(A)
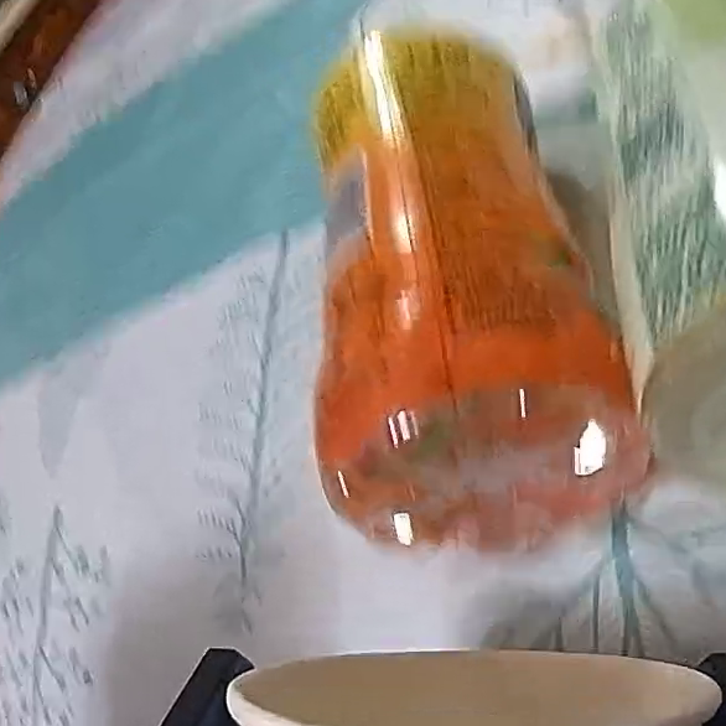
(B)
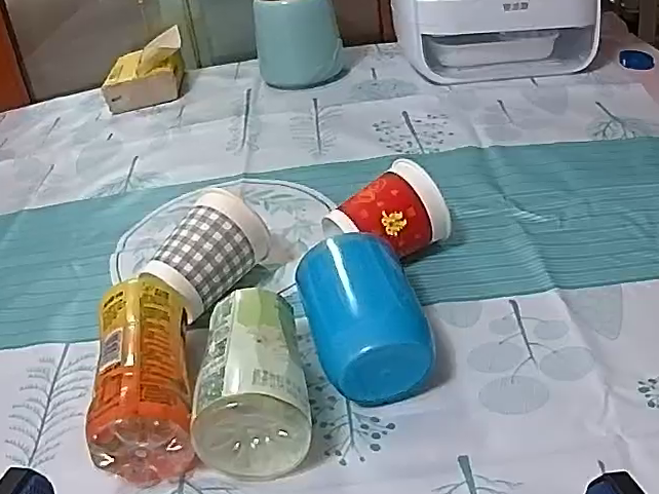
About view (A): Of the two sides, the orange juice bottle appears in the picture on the right.
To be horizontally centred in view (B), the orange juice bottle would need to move right.
